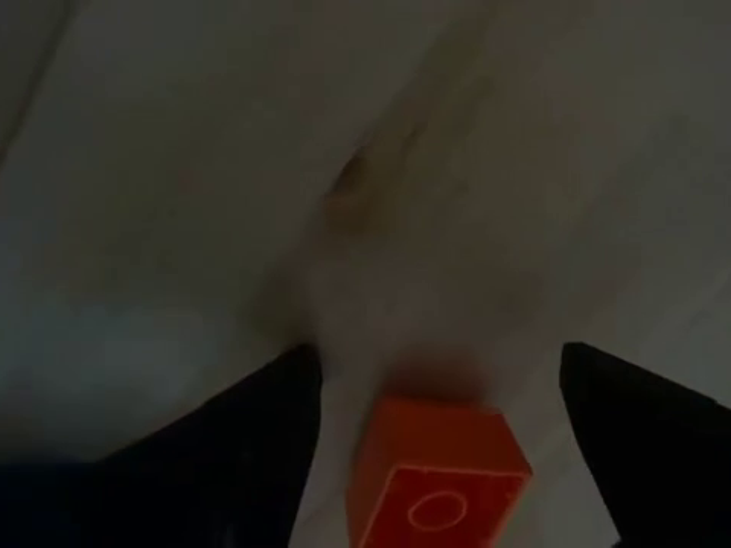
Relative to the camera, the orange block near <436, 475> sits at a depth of 0.105 meters.
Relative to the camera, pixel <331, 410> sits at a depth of 0.117 meters.
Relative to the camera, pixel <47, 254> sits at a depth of 0.092 meters.
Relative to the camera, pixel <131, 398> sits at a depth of 0.109 meters.
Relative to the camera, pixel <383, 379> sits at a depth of 0.114 meters.
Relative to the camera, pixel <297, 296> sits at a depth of 0.102 meters.
